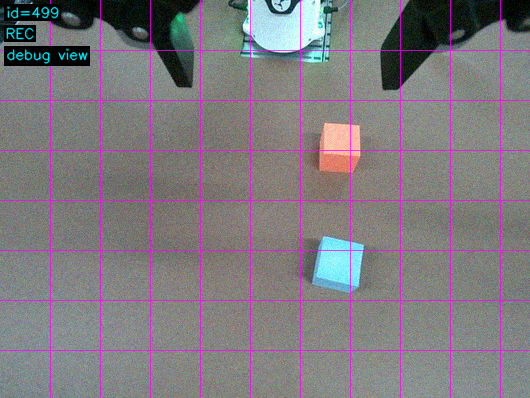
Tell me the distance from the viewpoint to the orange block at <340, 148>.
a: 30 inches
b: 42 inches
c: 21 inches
c
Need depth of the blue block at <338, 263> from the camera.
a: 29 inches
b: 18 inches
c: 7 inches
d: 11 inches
b
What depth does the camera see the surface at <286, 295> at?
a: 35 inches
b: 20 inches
b
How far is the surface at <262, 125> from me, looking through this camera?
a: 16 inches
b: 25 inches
b
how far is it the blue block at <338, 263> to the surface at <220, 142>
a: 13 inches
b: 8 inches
a
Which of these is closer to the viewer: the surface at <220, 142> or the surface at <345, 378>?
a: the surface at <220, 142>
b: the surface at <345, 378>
b
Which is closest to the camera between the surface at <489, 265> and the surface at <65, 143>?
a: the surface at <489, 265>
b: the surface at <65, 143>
a
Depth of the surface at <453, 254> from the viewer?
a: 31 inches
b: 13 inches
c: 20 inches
c
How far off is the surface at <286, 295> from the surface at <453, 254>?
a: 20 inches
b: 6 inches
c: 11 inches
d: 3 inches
c
